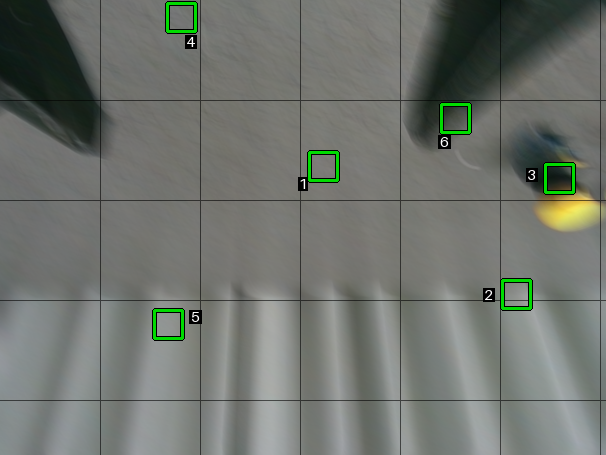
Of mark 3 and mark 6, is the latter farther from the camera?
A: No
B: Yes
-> A
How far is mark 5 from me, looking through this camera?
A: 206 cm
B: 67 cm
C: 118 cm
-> B
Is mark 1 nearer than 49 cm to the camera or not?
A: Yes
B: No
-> A
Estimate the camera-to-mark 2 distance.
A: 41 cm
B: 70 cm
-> B
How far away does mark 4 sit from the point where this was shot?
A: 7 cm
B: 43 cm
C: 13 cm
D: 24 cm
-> D
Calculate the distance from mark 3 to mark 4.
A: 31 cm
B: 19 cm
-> A
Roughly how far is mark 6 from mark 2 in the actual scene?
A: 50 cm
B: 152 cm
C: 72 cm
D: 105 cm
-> C
